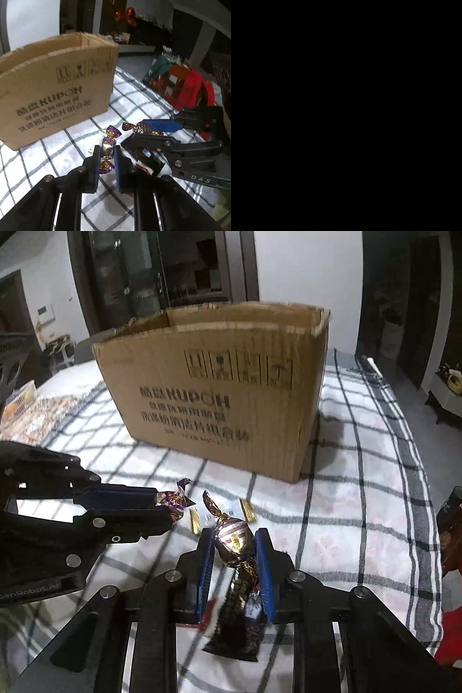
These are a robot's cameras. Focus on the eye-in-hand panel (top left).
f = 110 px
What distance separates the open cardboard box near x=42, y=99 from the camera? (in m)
Roughly 0.120 m.

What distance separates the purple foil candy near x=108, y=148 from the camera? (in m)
Roughly 0.115 m.

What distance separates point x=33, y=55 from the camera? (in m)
Roughly 0.161 m.

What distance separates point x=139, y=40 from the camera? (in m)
Roughly 2.402 m.

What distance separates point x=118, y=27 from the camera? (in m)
Roughly 1.935 m.

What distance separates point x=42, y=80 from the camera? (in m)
Roughly 0.102 m.

